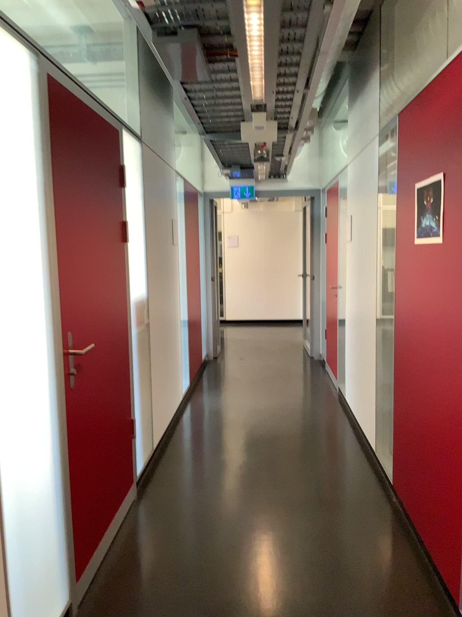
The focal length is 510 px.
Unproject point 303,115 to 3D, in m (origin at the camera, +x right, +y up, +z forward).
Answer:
(0.46, 1.23, 3.32)

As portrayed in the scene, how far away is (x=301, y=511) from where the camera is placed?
2830 mm

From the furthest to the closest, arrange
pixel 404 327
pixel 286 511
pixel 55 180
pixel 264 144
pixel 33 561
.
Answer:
pixel 264 144 > pixel 286 511 > pixel 404 327 > pixel 55 180 > pixel 33 561

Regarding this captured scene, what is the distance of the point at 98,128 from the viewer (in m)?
2.42

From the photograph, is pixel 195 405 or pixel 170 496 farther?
pixel 195 405

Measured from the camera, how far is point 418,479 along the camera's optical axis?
2.39 m

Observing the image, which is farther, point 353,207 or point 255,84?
point 353,207

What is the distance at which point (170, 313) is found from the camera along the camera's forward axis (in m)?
4.38

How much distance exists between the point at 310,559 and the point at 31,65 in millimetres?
2357

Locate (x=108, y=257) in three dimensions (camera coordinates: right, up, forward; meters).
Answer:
(-0.63, 0.25, 2.60)

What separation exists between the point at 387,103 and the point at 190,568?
9.64ft

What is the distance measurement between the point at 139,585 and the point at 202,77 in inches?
93.8

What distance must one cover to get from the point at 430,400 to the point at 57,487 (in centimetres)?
156

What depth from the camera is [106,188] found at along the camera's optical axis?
2555 mm

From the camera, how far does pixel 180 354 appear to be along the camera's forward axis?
4.79 m

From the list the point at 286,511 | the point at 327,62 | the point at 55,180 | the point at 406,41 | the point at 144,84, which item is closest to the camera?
the point at 55,180

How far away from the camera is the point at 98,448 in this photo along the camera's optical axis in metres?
2.42

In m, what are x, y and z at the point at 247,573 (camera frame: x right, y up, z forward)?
(0.07, -1.20, 2.31)

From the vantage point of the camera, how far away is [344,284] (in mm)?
4590

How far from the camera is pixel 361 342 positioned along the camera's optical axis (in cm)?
394

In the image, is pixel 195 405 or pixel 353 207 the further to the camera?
pixel 195 405

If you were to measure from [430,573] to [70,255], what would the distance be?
202cm

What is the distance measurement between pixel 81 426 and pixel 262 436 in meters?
2.06
